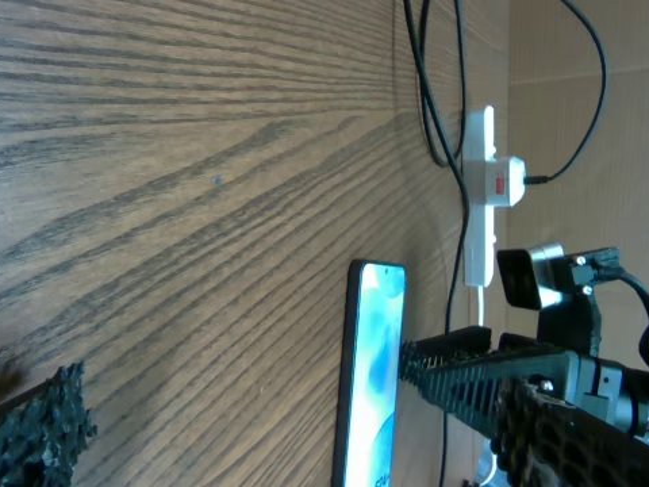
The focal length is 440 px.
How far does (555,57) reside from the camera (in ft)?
2.558

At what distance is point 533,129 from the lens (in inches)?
32.15

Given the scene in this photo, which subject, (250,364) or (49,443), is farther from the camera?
(250,364)

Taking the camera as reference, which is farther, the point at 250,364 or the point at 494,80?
the point at 494,80

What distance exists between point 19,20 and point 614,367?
0.314 meters

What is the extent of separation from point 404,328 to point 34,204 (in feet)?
0.940

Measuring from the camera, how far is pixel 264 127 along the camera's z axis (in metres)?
0.175

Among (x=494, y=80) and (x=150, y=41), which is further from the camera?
(x=494, y=80)

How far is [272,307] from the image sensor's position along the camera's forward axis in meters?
0.186

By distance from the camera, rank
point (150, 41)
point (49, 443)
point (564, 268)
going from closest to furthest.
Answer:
point (49, 443)
point (150, 41)
point (564, 268)

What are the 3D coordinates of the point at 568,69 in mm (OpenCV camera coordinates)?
(416, -297, 775)

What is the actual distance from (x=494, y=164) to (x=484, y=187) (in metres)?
0.026

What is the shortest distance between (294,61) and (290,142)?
3.6cm

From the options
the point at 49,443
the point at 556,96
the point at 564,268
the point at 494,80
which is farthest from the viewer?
the point at 556,96

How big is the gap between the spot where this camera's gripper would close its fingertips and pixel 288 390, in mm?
110

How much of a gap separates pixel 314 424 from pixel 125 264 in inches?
5.62

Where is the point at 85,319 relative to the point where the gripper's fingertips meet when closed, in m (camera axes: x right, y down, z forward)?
(-0.055, -0.014, 0.016)

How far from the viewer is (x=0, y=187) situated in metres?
0.091

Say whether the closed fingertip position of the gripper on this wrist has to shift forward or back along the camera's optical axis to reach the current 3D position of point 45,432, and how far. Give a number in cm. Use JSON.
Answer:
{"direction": "back", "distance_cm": 1.7}

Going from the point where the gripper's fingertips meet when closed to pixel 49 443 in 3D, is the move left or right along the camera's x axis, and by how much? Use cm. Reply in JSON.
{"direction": "left", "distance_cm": 4.5}

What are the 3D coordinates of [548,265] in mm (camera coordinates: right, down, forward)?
(142, 14, 288)

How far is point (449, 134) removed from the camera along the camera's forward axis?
443mm

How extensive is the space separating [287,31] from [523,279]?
8.54 inches

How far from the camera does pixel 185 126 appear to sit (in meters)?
0.138

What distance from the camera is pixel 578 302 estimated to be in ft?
0.921

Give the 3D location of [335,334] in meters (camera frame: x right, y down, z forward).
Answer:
(0.006, 0.050, 0.240)

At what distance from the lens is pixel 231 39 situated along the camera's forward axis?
15.6 centimetres
